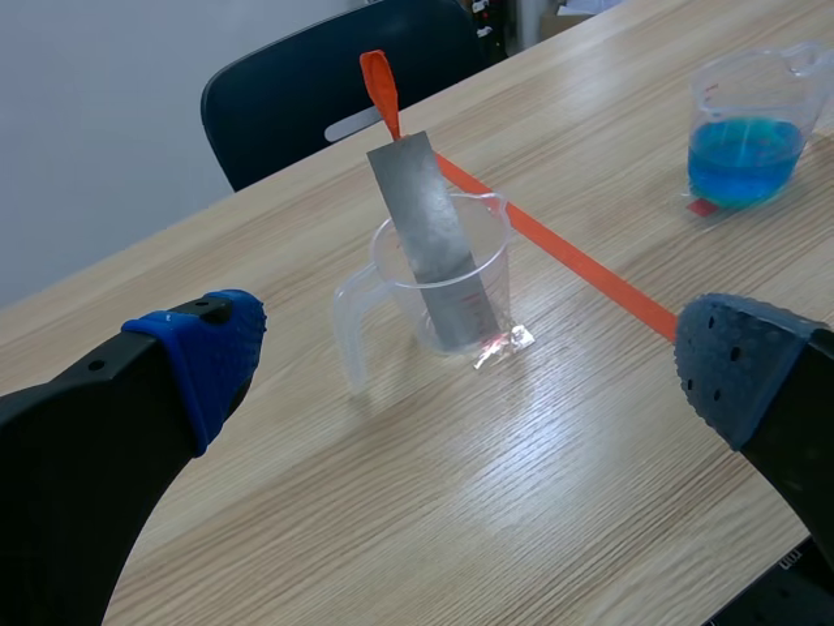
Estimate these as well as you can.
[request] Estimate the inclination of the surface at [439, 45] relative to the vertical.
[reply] approx. 25 deg
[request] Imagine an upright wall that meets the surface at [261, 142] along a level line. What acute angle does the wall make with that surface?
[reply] approx. 15 deg
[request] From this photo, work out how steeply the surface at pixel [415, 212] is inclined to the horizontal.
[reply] approx. 52 deg
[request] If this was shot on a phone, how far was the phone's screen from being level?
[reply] approx. 45 deg
